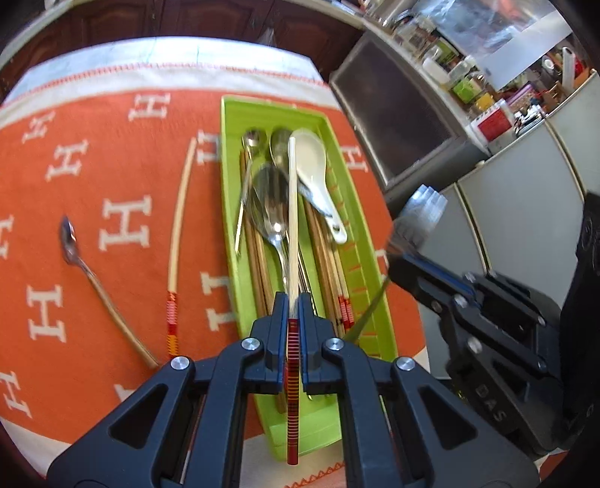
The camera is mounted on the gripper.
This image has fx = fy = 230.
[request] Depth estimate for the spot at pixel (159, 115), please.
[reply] 0.201 m.
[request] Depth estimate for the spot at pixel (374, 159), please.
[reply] 0.704 m.
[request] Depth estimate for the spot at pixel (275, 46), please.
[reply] 0.652 m.
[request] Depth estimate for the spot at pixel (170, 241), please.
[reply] 0.166 m.
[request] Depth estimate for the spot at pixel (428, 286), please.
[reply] 0.103 m.
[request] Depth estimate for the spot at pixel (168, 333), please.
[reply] 0.138 m.
